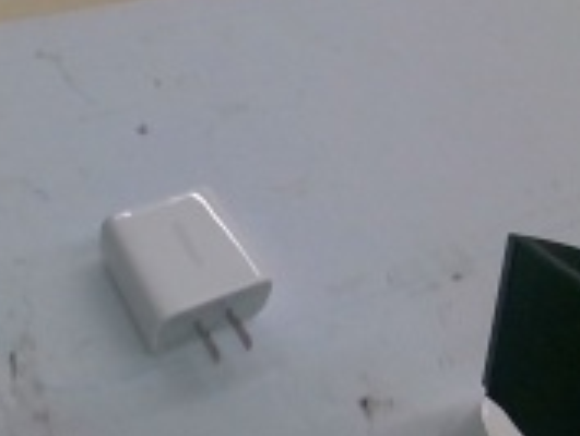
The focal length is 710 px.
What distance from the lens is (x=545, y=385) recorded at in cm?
10.1

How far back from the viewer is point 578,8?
0.459 metres

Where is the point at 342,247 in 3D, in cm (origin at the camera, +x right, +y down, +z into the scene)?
(2.0, 1.3, 30.3)

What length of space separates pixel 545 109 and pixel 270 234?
174 mm

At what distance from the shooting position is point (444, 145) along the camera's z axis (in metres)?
0.357

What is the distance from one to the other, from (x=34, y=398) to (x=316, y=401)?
9.9 centimetres

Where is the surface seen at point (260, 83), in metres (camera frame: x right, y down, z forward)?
(-0.016, -0.066, 0.358)

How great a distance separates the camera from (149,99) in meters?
0.335

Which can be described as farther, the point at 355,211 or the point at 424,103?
the point at 424,103

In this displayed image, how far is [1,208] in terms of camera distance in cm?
27.6

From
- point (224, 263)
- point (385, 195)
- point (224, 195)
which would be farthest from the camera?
point (385, 195)

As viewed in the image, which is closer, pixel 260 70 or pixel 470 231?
pixel 470 231

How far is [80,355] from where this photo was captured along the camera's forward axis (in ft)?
0.801

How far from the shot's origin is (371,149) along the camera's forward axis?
34.5cm

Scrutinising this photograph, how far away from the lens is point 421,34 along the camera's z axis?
411 millimetres

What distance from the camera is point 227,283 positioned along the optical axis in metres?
0.245

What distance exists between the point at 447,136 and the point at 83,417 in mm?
221

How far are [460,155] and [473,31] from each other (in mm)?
103

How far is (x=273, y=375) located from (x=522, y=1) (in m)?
0.301

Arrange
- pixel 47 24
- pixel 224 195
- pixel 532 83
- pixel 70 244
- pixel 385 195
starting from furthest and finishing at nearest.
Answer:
pixel 532 83 > pixel 47 24 > pixel 385 195 > pixel 224 195 > pixel 70 244

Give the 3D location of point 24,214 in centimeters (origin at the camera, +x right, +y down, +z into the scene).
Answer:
(-10.8, -0.2, 27.7)

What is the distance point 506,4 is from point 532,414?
384 millimetres

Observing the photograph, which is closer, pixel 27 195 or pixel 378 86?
pixel 27 195
